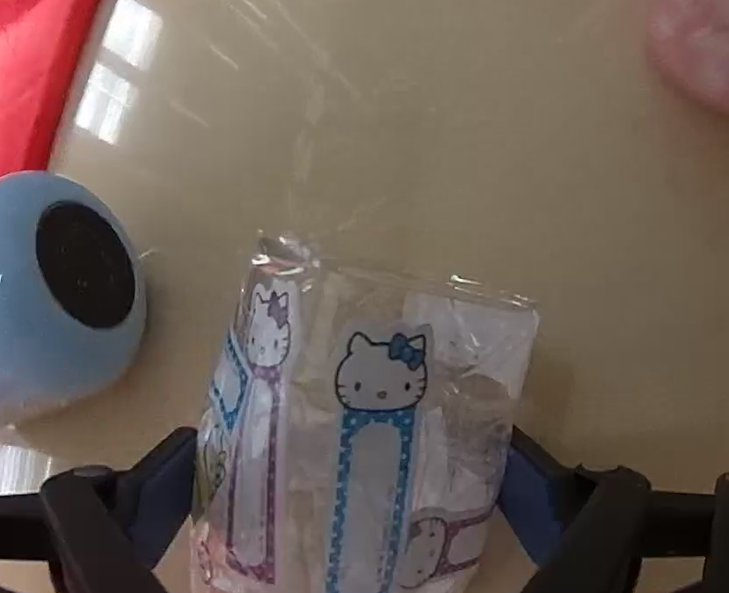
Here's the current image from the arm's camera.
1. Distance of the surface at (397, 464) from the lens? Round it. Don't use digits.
Eleven centimetres.
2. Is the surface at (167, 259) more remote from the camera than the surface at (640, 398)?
Yes.
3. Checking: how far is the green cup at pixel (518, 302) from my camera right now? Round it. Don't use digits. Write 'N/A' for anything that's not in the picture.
N/A
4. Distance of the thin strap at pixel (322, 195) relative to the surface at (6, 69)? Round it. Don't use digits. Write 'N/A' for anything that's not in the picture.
N/A
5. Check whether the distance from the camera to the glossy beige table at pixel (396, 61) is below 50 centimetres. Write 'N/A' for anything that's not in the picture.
Yes.
